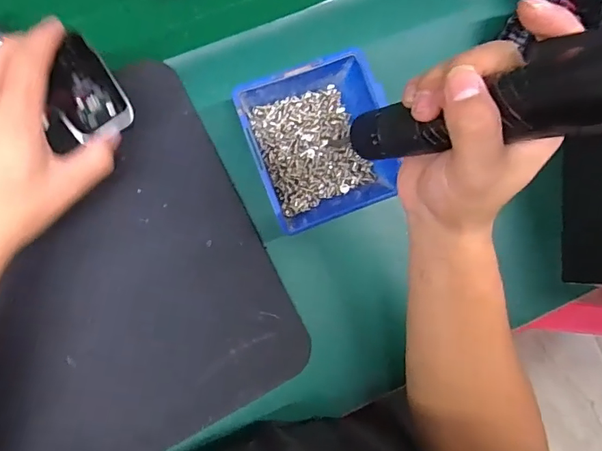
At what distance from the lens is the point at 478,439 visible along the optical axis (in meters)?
0.33

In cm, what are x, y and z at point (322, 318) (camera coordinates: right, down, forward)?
(1.8, 8.1, 41.4)

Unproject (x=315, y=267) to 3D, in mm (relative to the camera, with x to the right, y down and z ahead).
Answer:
(12, 37, 413)

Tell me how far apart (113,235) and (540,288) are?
390 millimetres

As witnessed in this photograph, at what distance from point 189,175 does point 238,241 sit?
71mm

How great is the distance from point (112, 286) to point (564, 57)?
1.121ft

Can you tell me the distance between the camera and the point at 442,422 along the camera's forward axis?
34.7 cm

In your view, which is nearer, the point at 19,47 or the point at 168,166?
the point at 19,47

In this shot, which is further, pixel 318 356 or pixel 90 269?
pixel 318 356

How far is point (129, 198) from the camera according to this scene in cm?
37.8

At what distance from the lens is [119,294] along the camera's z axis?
1.235 ft

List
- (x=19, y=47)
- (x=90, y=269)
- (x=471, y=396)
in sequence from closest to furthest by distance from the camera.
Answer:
(x=19, y=47) < (x=471, y=396) < (x=90, y=269)

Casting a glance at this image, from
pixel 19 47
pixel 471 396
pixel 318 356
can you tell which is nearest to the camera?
pixel 19 47

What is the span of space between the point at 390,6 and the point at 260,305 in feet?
1.00

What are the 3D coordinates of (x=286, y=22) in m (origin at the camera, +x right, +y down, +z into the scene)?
(-0.013, -0.186, 0.413)

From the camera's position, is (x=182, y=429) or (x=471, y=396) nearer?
(x=471, y=396)

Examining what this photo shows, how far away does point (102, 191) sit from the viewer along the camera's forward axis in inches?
14.67

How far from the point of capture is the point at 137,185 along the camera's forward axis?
380mm

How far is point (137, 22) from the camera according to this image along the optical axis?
1.296ft

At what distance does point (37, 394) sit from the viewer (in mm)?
359

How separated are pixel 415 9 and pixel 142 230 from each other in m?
0.33

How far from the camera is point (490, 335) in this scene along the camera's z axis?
0.32 m

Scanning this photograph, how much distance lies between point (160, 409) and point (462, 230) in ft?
0.89
